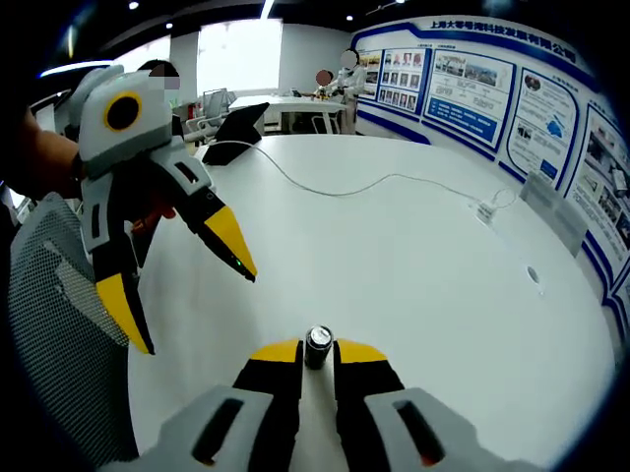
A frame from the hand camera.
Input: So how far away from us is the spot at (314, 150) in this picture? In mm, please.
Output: Roughly 493 millimetres.
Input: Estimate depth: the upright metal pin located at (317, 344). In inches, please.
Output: Looks like 4.2 inches.
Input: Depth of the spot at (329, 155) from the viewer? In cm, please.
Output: Roughly 47.1 centimetres from the viewpoint.
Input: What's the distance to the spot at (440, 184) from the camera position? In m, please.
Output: Its depth is about 0.432 metres.
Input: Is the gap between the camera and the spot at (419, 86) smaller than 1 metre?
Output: no
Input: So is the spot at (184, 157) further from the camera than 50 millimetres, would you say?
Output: yes
